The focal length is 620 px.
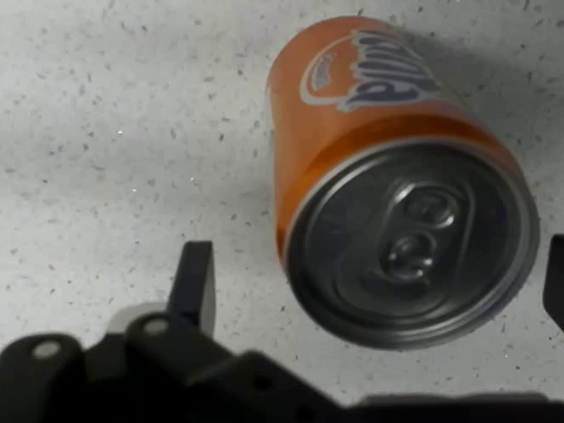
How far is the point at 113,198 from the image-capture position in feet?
0.78

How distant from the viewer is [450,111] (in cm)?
13.2

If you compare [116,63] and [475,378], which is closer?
[116,63]

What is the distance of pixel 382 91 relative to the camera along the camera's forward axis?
0.468 ft

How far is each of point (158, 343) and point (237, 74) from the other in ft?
0.43

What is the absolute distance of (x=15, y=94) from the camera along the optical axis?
0.707 ft

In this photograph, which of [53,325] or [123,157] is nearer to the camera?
[123,157]

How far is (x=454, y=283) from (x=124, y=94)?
0.14 metres

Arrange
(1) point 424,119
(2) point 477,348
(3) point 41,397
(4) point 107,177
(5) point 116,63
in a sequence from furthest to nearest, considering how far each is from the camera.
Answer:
(2) point 477,348
(4) point 107,177
(5) point 116,63
(1) point 424,119
(3) point 41,397

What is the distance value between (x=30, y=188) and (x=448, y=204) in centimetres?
16.8

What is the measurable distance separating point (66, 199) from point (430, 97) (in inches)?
6.07

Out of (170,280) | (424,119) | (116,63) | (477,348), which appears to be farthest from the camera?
(477,348)

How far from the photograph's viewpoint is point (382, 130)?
0.413ft

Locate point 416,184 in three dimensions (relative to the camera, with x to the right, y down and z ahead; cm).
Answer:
(2.7, -0.6, 12.6)

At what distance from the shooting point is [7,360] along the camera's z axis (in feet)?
0.34

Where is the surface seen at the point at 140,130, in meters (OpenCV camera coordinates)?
(-0.052, -0.030, 0.225)

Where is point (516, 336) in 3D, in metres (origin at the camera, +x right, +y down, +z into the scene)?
(0.106, 0.056, 0.285)

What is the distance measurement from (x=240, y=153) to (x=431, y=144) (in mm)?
118

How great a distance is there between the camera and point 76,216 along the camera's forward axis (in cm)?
24.2

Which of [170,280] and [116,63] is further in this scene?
[170,280]

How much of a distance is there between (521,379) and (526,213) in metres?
0.20

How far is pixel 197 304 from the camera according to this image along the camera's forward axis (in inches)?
4.96

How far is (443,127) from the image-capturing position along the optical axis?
12.5 centimetres
